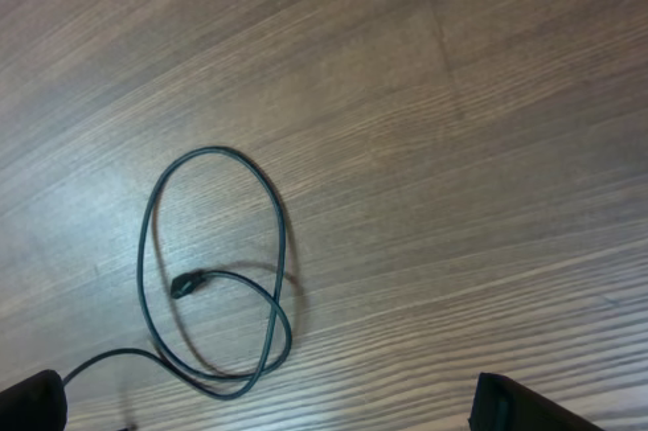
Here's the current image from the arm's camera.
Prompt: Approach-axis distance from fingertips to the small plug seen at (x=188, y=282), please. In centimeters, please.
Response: Around 28.5 cm

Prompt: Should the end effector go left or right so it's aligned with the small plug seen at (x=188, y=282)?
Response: Left

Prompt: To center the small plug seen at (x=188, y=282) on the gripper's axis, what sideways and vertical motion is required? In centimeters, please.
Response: 8.6 cm to the left, then 14.0 cm down

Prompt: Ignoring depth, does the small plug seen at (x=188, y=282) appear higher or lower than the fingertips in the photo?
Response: Higher

